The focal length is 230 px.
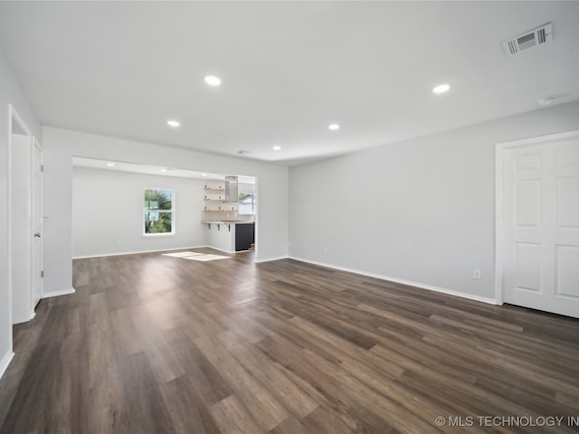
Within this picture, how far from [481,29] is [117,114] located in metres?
3.88

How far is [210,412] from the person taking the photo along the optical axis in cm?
146

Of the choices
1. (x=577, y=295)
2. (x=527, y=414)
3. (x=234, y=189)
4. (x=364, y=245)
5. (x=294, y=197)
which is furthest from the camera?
(x=234, y=189)

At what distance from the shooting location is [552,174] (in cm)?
275

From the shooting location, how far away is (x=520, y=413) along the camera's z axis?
1420 millimetres

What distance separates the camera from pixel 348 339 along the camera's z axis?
2.28 meters

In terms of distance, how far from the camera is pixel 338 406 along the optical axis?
149 centimetres

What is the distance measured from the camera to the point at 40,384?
5.65 feet

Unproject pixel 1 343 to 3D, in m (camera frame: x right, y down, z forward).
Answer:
(-2.19, 0.96, 1.85)

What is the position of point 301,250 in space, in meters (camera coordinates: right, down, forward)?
(0.33, 0.88, 6.15)

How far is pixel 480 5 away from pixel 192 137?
3.84 m

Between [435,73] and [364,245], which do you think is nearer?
[435,73]

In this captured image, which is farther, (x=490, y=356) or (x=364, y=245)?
(x=364, y=245)

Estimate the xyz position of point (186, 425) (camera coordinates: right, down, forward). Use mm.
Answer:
(-591, 1201, 1373)

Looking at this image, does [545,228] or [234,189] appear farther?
[234,189]

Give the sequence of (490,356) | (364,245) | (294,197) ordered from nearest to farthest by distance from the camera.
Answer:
(490,356), (364,245), (294,197)

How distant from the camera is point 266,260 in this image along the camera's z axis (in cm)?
605

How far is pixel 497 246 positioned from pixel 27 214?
581 cm

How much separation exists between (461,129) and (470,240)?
1626 mm

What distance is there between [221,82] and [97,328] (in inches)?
112

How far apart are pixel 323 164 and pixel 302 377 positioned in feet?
14.9

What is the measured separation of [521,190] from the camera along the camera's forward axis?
2954 millimetres

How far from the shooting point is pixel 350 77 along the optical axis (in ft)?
7.15
